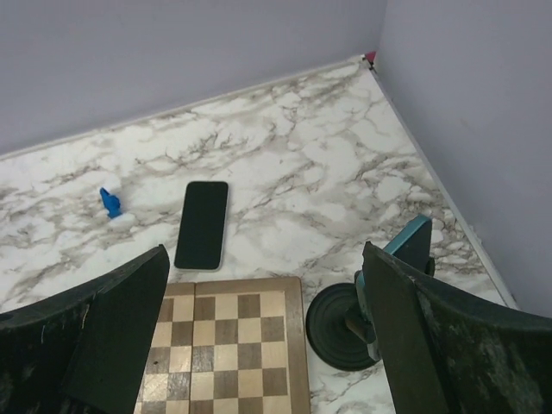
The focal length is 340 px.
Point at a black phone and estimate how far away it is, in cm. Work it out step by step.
Position in the image: (205, 198)
Endpoints: (196, 269), (206, 182)
Size in the image = √((206 − 196)² + (269 − 182)²) = 88 px
Actual size ≈ 14.2 cm
Depth = focal length × actual size / size in the image = 340 × 14.2 / 88 = 54.9 cm
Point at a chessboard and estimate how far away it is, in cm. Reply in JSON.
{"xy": [227, 355], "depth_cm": 42.4}
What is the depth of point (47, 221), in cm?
54.5
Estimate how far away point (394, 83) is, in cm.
64.0
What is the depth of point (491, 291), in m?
0.46
